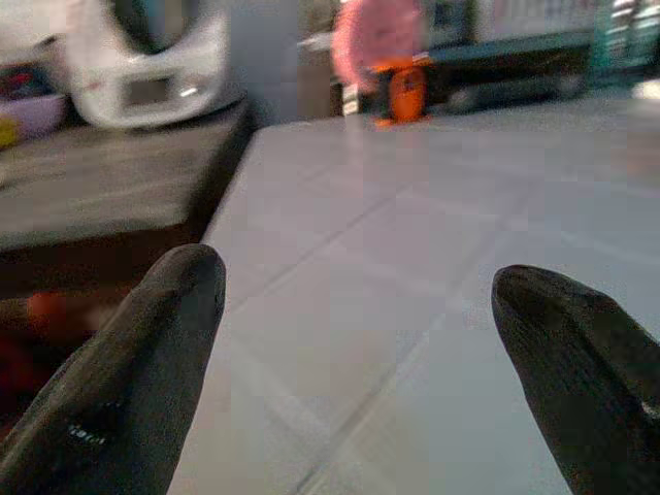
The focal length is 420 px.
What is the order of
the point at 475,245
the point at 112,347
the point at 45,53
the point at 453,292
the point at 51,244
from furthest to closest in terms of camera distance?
the point at 45,53, the point at 51,244, the point at 475,245, the point at 453,292, the point at 112,347

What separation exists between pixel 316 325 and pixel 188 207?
254mm

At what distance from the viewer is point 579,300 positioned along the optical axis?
75 millimetres

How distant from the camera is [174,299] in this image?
7.4 centimetres

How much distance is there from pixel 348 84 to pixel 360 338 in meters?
0.529

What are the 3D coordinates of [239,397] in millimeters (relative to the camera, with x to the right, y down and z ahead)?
(-41, 67, 186)

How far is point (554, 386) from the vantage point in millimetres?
77

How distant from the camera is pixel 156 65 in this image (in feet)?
2.385

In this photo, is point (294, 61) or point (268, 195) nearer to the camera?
point (268, 195)

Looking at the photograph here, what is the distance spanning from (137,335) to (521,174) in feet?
1.234

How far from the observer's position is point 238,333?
22.5cm

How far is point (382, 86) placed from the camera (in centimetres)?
56.7

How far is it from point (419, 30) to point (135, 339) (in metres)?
0.644

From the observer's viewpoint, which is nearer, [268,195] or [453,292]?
[453,292]

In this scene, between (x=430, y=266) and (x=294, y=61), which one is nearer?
(x=430, y=266)

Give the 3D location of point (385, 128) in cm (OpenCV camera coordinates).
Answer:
(7.3, -16.3, 57.3)

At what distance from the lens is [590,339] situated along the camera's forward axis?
6.8 cm

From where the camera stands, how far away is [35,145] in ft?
2.506

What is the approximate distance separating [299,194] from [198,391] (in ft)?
1.062

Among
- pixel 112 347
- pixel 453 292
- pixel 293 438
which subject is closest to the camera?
pixel 112 347

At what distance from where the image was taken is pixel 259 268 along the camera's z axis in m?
0.284

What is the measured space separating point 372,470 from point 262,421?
0.051 m

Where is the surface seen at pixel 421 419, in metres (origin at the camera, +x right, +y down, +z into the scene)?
(0.035, 0.069, 0.165)
